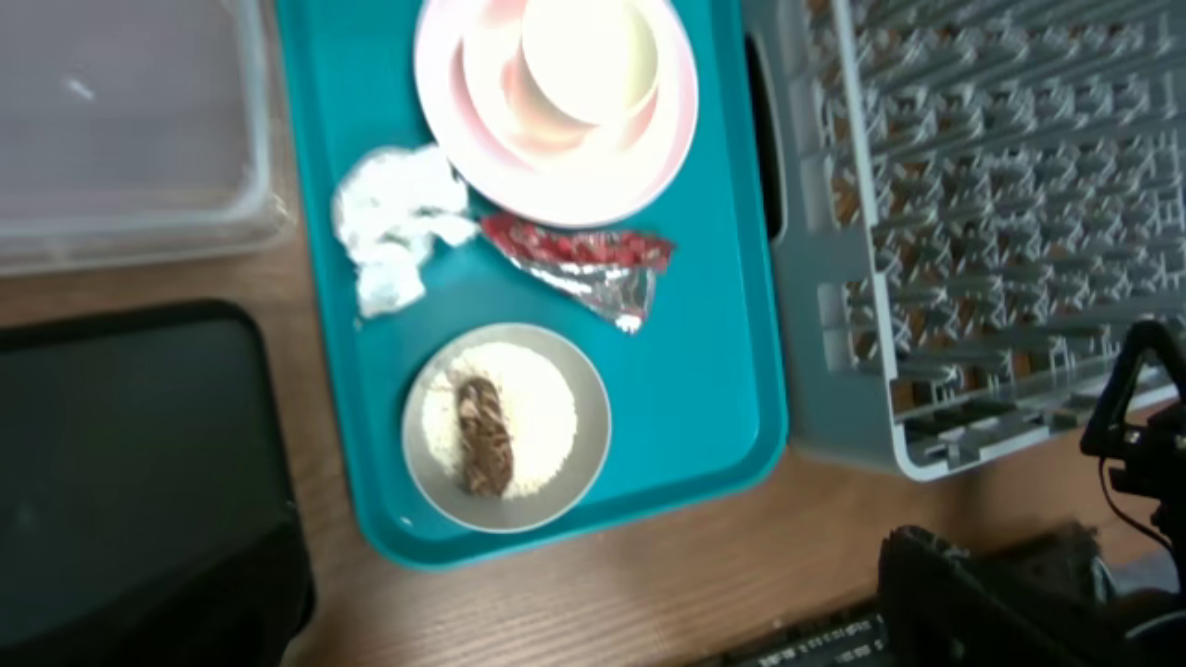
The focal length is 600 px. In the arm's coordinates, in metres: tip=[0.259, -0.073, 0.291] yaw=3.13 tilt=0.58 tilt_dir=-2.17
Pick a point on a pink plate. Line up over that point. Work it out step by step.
Pink plate: pixel (590, 195)
Where the gripper would land: (433, 396)
Offset right in the image ≈ 0.094 m
Offset up in the image ≈ 0.126 m
Image right, in the arm's axes = (cos(yaw), sin(yaw)) = (cos(3.13), sin(3.13)) = (-1.000, 0.012)
Image up, in the arm's axes = (-sin(yaw), cos(yaw)) = (-0.012, -1.000)
Move = offset right · image right + offset up · image up = 0.094 · (-1.000, 0.012) + 0.126 · (-0.012, -1.000) = (-0.096, -0.125) m
New position = tip + move = (0.259, -0.073) + (-0.096, -0.125) = (0.163, -0.198) m
Length of the move = √((-0.096)² + (-0.125)²) = 0.158 m
Lined up to begin with (within 0.02 m)? 0.158 ≥ 0.02, so no
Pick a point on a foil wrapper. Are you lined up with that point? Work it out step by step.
Foil wrapper: pixel (603, 267)
Where the gripper would land: (433, 396)
Offset right in the image ≈ 0.100 m
Offset up in the image ≈ 0.080 m
Image right, in the arm's axes = (cos(yaw), sin(yaw)) = (cos(3.13), sin(3.13)) = (-1.000, 0.012)
Image up, in the arm's axes = (-sin(yaw), cos(yaw)) = (-0.012, -1.000)
Move = offset right · image right + offset up · image up = 0.100 · (-1.000, 0.012) + 0.080 · (-0.012, -1.000) = (-0.101, -0.079) m
New position = tip + move = (0.259, -0.073) + (-0.101, -0.079) = (0.158, -0.152) m
Length of the move = √((-0.101)² + (-0.079)²) = 0.128 m
Lined up (within 0.02 m)? 0.128 ≥ 0.02, so no
